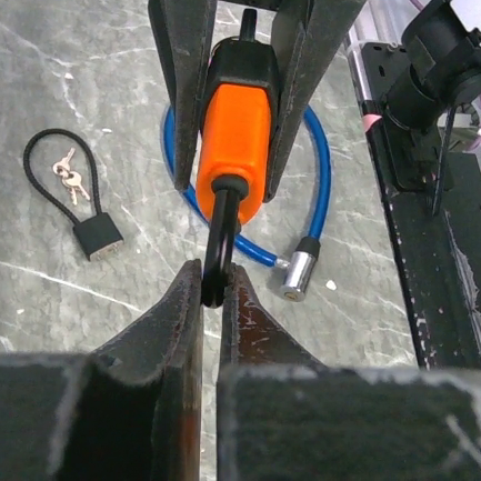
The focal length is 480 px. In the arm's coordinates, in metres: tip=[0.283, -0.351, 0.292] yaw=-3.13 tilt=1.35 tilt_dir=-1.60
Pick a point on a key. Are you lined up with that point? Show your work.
Key: at (61, 167)
Spot straight below the gripper: (219, 273)
Gap right in the image: about -0.117 m
Gap up in the image: about 0.186 m
Image right, in the arm's axes = (cos(yaw), sin(yaw)) = (cos(-3.13), sin(-3.13)) = (-1.000, -0.012)
Image up, in the arm's axes = (-sin(yaw), cos(yaw)) = (0.012, -1.000)
Move = gap right * image right + gap up * image up = -0.117 * (-1.000, -0.012) + 0.186 * (0.012, -1.000) = (0.119, -0.185) m
New position = tip + move = (0.283, -0.351) + (0.119, -0.185) = (0.402, -0.536) m
Length of the move = sqrt(0.119^2 + (-0.185)^2) = 0.220 m
Lined up (within 0.02 m)? 0.220 >= 0.02, so no
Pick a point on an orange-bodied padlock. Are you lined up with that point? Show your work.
Orange-bodied padlock: at (238, 120)
Spot straight below the gripper: (219, 273)
Gap right in the image: about -0.001 m
Gap up in the image: about 0.032 m
Image right, in the arm's axes = (cos(yaw), sin(yaw)) = (cos(-3.13), sin(-3.13)) = (-1.000, -0.012)
Image up, in the arm's axes = (-sin(yaw), cos(yaw)) = (0.012, -1.000)
Move = gap right * image right + gap up * image up = -0.001 * (-1.000, -0.012) + 0.032 * (0.012, -1.000) = (0.001, -0.032) m
New position = tip + move = (0.283, -0.351) + (0.001, -0.032) = (0.284, -0.383) m
Length of the move = sqrt(0.001^2 + (-0.032)^2) = 0.032 m
Lined up (within 0.02 m)? 0.032 >= 0.02, so no
